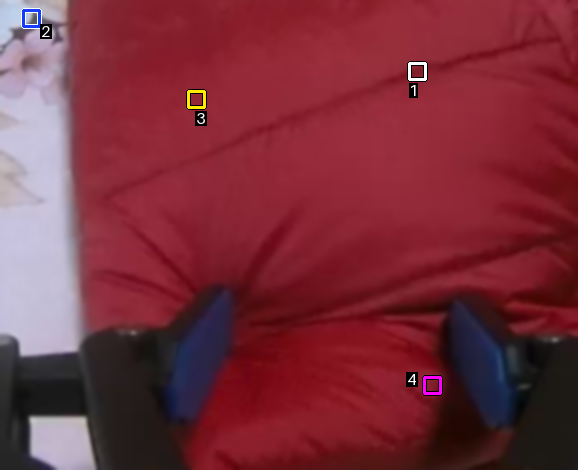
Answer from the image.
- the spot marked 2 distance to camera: 28.5 cm
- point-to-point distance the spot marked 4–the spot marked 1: 7.8 cm
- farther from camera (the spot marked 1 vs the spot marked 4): The spot marked 1
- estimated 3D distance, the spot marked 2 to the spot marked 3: 18.1 cm
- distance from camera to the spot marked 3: 15.7 cm
